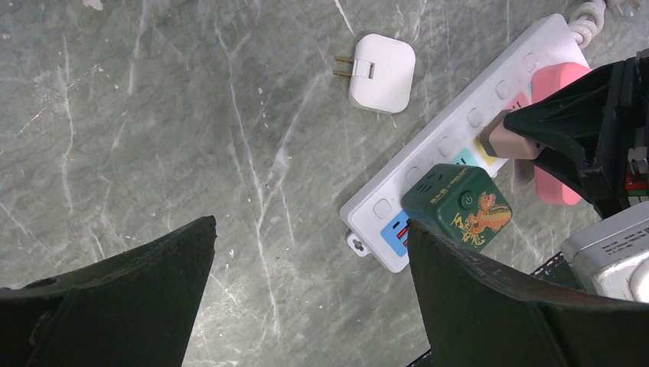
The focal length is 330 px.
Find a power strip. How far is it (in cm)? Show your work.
Pixel: (445, 144)
Opposite edges: (438, 114), (496, 172)
Size in pixels = sqrt((496 - 438)^2 + (172 - 114)^2) = 82 px
Physical size ≈ 8.2 cm
Depth = focal length * physical size / size in pixels = 330 * 8.2 / 82 = 33.0 cm
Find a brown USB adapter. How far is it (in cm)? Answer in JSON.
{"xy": [503, 143], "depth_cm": 27.0}
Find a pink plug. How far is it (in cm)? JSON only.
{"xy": [559, 74], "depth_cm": 29.9}
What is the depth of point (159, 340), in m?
0.099
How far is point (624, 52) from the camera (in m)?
0.395
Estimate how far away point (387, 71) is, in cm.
29.8
